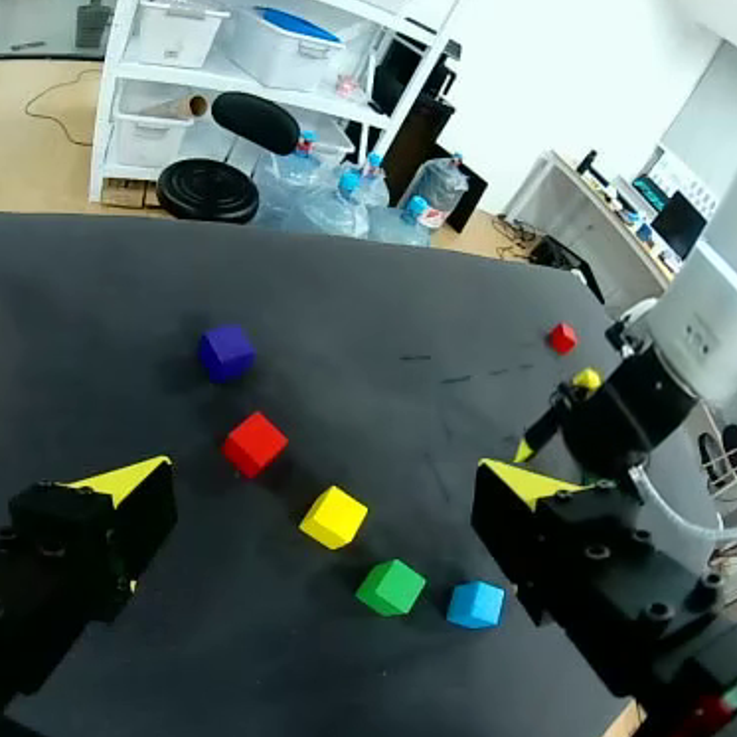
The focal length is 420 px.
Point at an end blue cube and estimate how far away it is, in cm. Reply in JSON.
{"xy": [228, 352], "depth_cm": 30.2}
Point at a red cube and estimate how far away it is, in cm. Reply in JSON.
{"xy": [253, 443], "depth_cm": 26.1}
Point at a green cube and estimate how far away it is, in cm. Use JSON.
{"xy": [394, 585], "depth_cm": 22.6}
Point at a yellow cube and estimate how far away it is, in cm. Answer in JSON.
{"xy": [332, 522], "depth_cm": 24.4}
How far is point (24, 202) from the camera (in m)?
1.282
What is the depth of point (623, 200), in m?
2.309
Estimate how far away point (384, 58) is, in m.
1.724
